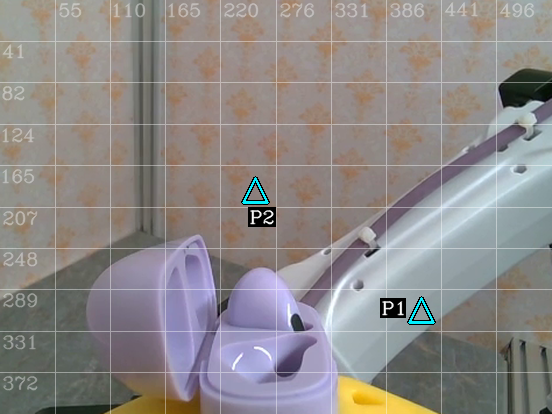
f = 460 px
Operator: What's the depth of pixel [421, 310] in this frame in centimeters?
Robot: Looks like 21.8 cm.
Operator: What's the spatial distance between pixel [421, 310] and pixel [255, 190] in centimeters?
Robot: Close to 64.9 cm.
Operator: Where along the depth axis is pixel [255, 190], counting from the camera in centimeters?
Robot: That's 85.3 cm.
